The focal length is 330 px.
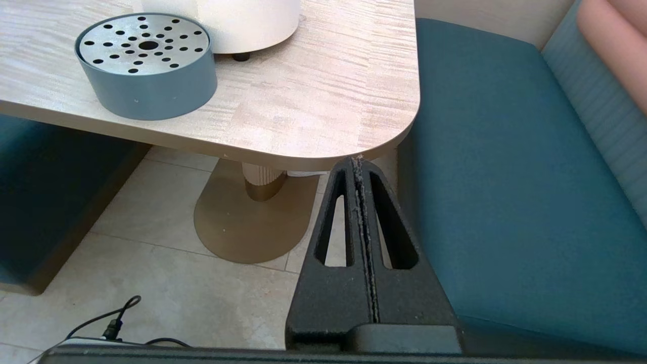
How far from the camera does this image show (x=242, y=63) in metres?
0.400

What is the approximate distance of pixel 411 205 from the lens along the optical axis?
0.780m

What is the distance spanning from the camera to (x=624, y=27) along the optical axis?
0.885 m

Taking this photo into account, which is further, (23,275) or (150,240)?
(150,240)

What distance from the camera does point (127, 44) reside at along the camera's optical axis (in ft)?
1.038

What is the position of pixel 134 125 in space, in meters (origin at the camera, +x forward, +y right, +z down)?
(0.313, -0.183, -0.056)

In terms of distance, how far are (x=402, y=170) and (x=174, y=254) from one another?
74.6 centimetres

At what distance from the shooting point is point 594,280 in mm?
625

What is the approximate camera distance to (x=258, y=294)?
976mm

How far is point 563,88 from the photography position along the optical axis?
1138 mm

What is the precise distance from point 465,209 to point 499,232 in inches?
3.13

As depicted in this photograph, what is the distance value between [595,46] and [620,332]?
2.817 ft

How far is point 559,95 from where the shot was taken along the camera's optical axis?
1.072 meters

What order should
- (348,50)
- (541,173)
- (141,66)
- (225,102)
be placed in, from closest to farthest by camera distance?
(141,66), (225,102), (348,50), (541,173)

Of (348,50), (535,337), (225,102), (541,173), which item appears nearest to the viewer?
(225,102)

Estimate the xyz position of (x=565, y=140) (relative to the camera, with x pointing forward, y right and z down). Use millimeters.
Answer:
(905, 681, -123)

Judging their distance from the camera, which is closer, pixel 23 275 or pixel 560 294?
pixel 560 294

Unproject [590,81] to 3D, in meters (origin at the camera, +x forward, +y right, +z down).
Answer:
(1.021, 0.851, -0.328)

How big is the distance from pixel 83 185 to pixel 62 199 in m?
0.080

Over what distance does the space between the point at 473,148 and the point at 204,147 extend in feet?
2.346

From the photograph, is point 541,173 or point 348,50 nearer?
point 348,50

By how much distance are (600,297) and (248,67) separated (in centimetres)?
73.8

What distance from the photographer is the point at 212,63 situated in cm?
34.4
